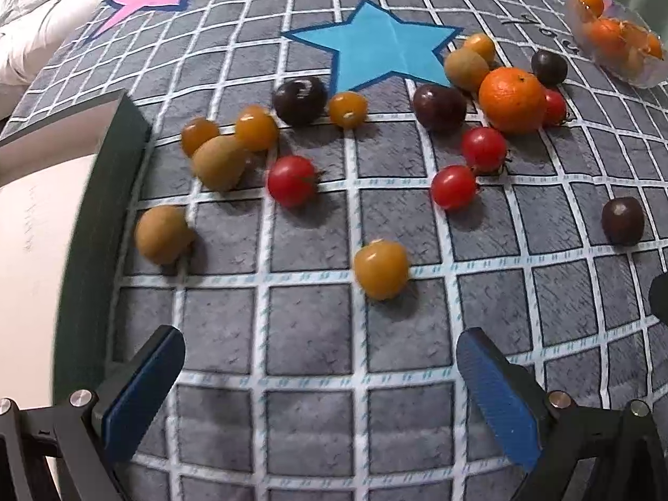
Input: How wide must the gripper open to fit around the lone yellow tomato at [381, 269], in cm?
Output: about 2.1 cm
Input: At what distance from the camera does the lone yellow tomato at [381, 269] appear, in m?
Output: about 0.117 m
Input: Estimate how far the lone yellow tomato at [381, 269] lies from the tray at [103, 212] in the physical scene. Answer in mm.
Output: about 133 mm
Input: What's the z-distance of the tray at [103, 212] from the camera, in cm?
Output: about 13.7 cm
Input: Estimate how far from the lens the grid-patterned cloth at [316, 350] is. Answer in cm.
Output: about 12.2 cm
